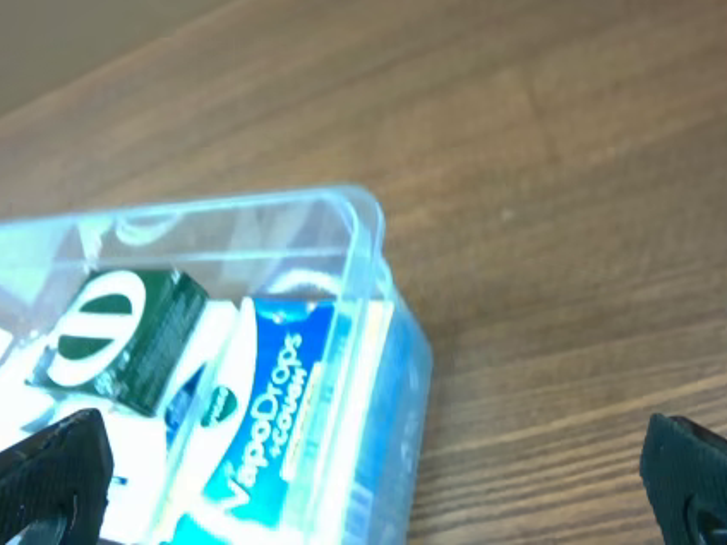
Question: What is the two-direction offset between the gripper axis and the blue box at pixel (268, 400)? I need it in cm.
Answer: You'd move 5.1 centimeters to the left and 8.7 centimeters down.

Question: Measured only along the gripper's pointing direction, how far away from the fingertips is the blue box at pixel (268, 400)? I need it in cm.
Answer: That'd be 10.9 centimeters.

